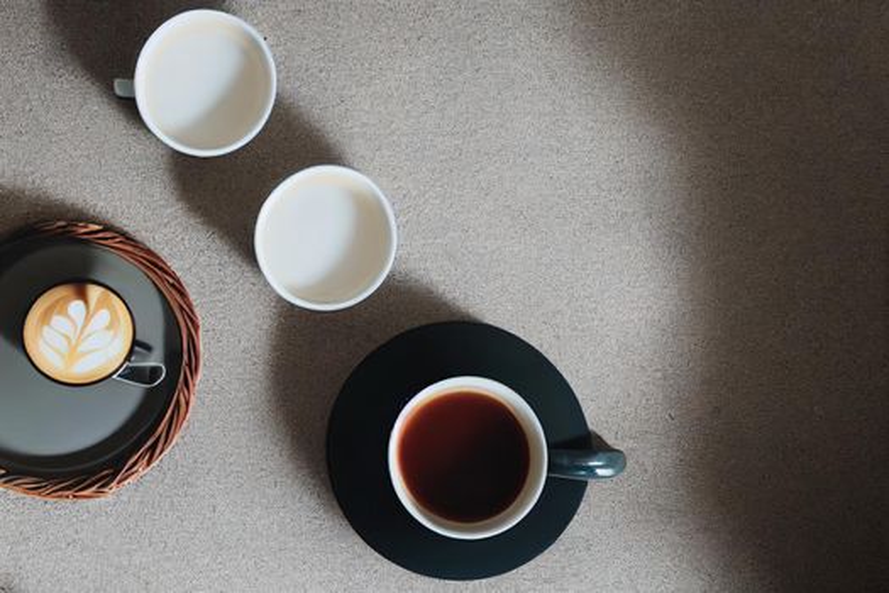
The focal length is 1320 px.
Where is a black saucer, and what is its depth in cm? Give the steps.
Position in the image: (381, 414)
Edges: (436, 576), (459, 322)
Apparent size = √((459 − 436)² + (576 − 322)²) = 255 px
Physical size ≈ 14.4 cm
Depth = focal length × physical size / apparent size = 1320 × 14.4 / 255 = 74.5 cm
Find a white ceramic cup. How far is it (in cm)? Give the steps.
Position in the image: (204, 83)
Edges: (119, 95), (273, 68)
Apparent size = √((273 − 119)² + (95 − 68)²) = 156 px
Physical size ≈ 8.8 cm
Depth = focal length × physical size / apparent size = 1320 × 8.8 / 156 = 74.5 cm
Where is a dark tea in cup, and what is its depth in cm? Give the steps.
Position in the image: (464, 456)
Edges: (420, 405), (508, 507)
Apparent size = √((508 − 420)² + (507 − 405)²) = 135 px
Physical size ≈ 7.4 cm
Depth = focal length × physical size / apparent size = 1320 × 7.4 / 135 = 72.4 cm
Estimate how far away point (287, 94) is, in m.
0.779
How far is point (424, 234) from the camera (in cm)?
78.1
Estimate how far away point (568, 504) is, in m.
0.751
